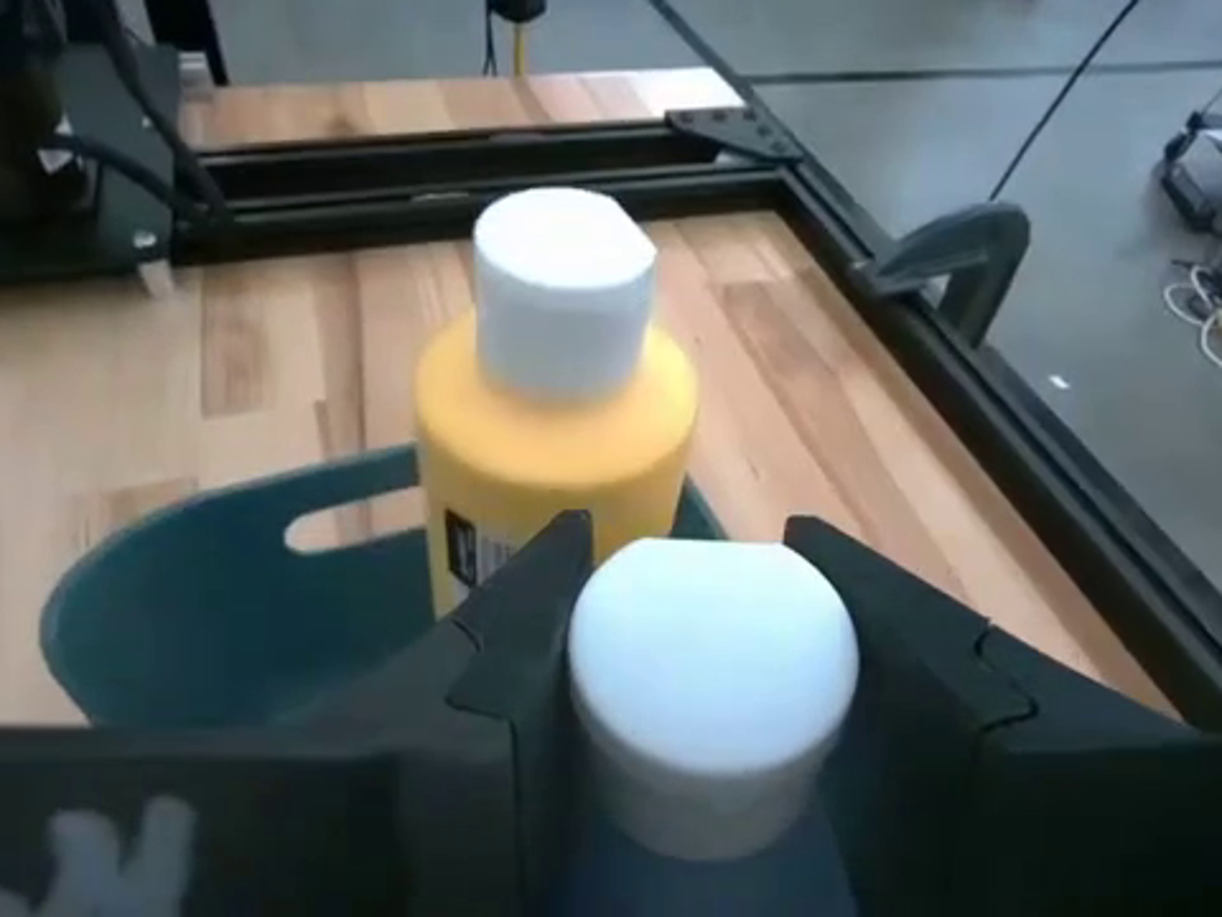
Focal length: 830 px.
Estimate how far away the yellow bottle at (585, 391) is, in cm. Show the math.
True size ≈ 4.7 cm
Edges: (415, 410), (696, 379)
Size in the image = √((696 - 415)² + (410 - 379)²) = 283 px
Distance from the camera = focal length · true size / size in the image = 830 · 4.7 / 283 = 13.8 cm
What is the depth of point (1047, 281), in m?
2.020
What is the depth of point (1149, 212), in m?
2.317
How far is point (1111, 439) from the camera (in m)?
1.640
